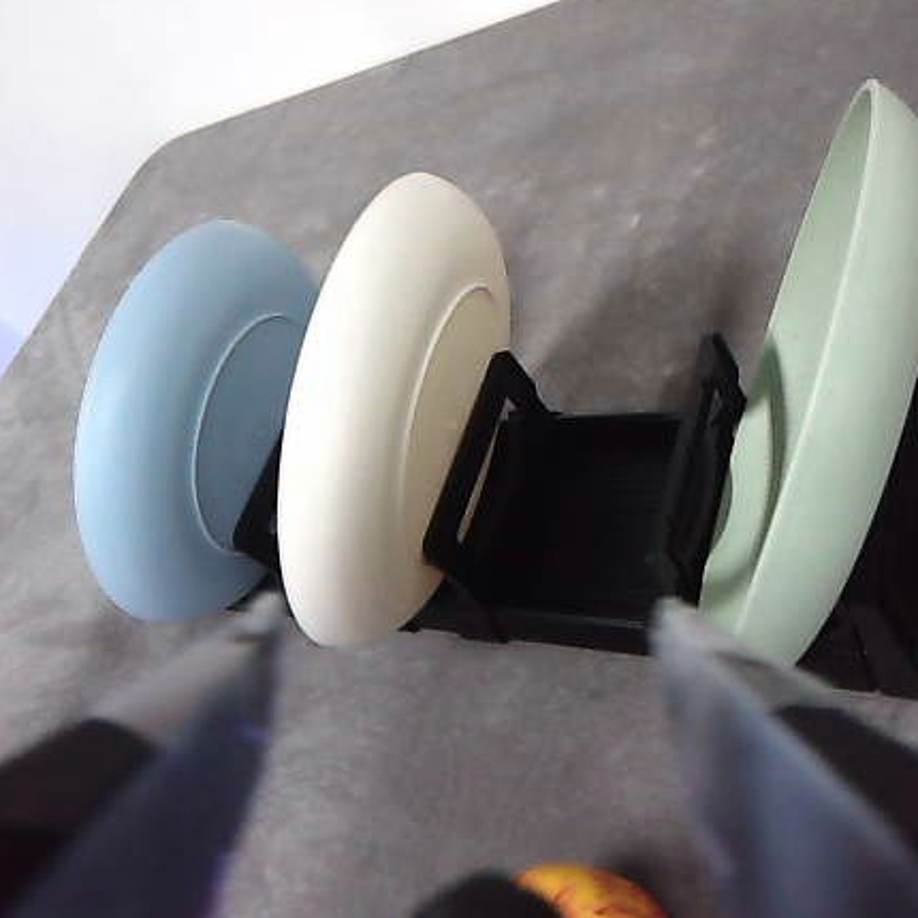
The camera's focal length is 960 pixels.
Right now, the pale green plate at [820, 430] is 12 cm from the gripper tips.
